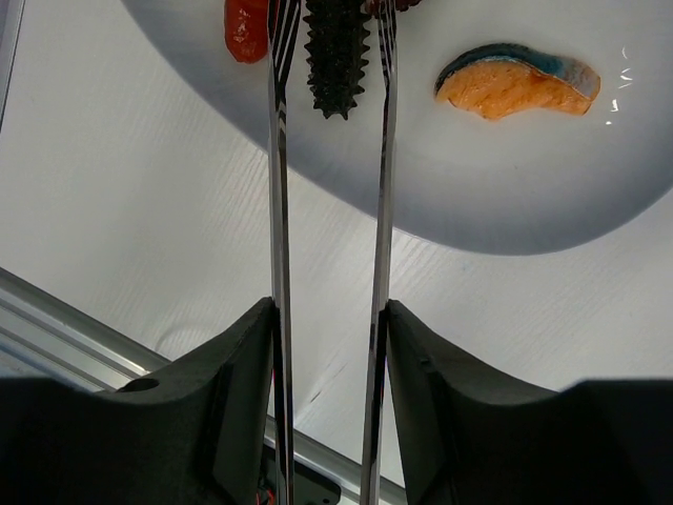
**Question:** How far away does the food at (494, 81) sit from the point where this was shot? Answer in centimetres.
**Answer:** Roughly 20.2 centimetres from the viewpoint.

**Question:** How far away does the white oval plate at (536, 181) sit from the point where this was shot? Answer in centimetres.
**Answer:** Roughly 22.4 centimetres from the viewpoint.

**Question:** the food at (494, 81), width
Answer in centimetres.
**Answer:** Something like 3.1 centimetres.

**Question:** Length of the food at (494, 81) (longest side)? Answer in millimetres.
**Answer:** Around 79 millimetres, longest side.

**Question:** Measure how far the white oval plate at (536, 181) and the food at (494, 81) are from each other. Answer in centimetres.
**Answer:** I get 6.0 centimetres.

